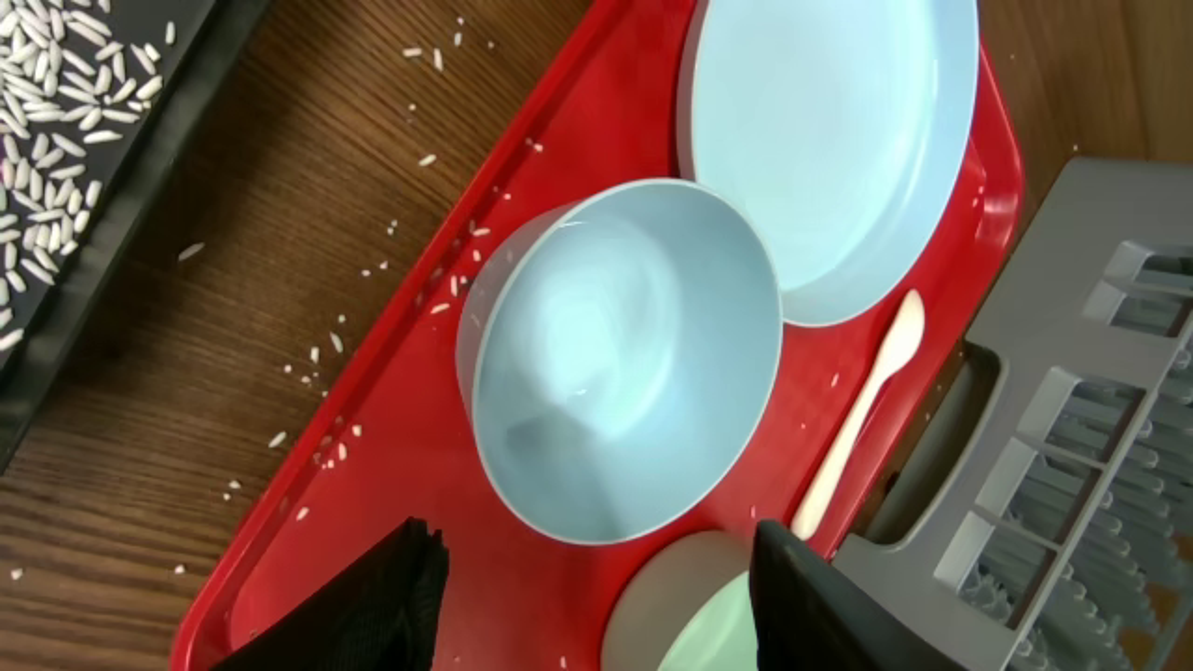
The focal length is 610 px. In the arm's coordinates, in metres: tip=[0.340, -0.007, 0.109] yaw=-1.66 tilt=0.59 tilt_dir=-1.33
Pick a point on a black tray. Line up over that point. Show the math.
Black tray: at (135, 174)
Where the gripper would land: (392, 352)
Offset right in the picture ≈ -0.058 m
Offset up in the picture ≈ 0.056 m
Picture right, in the arm's axes = (cos(yaw), sin(yaw)) = (cos(-1.66), sin(-1.66)) = (-0.089, -0.996)
Picture up, in the arm's axes = (-sin(yaw), cos(yaw)) = (0.996, -0.089)
Move = offset right × picture right + offset up × picture up = -0.058 × (-0.089, -0.996) + 0.056 × (0.996, -0.089) = (0.061, 0.053) m
Goal = tip + move = (0.340, -0.007) + (0.061, 0.053) = (0.401, 0.046) m
Distance to move = √(0.061² + 0.053²) = 0.081 m
Lined up already (within 0.02 m)? 0.081 ≥ 0.02, so no
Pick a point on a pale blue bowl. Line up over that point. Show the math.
Pale blue bowl: at (623, 319)
Where the gripper would land: (392, 352)
Offset right in the picture ≈ 0.088 m
Offset up in the picture ≈ 0.001 m
Picture right, in the arm's axes = (cos(yaw), sin(yaw)) = (cos(-1.66), sin(-1.66)) = (-0.089, -0.996)
Picture up, in the arm's axes = (-sin(yaw), cos(yaw)) = (0.996, -0.089)
Move = offset right × picture right + offset up × picture up = 0.088 × (-0.089, -0.996) + 0.001 × (0.996, -0.089) = (-0.007, -0.088) m
Goal = tip + move = (0.340, -0.007) + (-0.007, -0.088) = (0.333, -0.095) m
Distance to move = √((-0.007)² + (-0.088)²) = 0.088 m
Lined up already (within 0.02 m)? 0.088 ≥ 0.02, so no
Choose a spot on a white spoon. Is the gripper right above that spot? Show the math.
White spoon: at (901, 343)
Where the gripper would land: (392, 352)
Offset right in the picture ≈ 0.280 m
Offset up in the picture ≈ -0.036 m
Picture right, in the arm's axes = (cos(yaw), sin(yaw)) = (cos(-1.66), sin(-1.66)) = (-0.089, -0.996)
Picture up, in the arm's axes = (-sin(yaw), cos(yaw)) = (0.996, -0.089)
Move = offset right × picture right + offset up × picture up = 0.280 × (-0.089, -0.996) + (-0.036) × (0.996, -0.089) = (-0.061, -0.276) m
Goal = tip + move = (0.340, -0.007) + (-0.061, -0.276) = (0.279, -0.283) m
Distance to move = √((-0.061)² + (-0.276)²) = 0.283 m
Lined up (within 0.02 m)? 0.283 ≥ 0.02, so no
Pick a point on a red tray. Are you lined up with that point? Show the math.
Red tray: at (532, 586)
Where the gripper would land: (392, 352)
Offset right in the picture ≈ 0.049 m
Offset up in the picture ≈ -0.110 m
Picture right, in the arm's axes = (cos(yaw), sin(yaw)) = (cos(-1.66), sin(-1.66)) = (-0.089, -0.996)
Picture up, in the arm's axes = (-sin(yaw), cos(yaw)) = (0.996, -0.089)
Move = offset right × picture right + offset up × picture up = 0.049 × (-0.089, -0.996) + (-0.110) × (0.996, -0.089) = (-0.114, -0.039) m
Goal = tip + move = (0.340, -0.007) + (-0.114, -0.039) = (0.226, -0.046) m
Distance to move = √((-0.114)² + (-0.039)²) = 0.120 m
Lined up (within 0.02 m)? 0.120 ≥ 0.02, so no
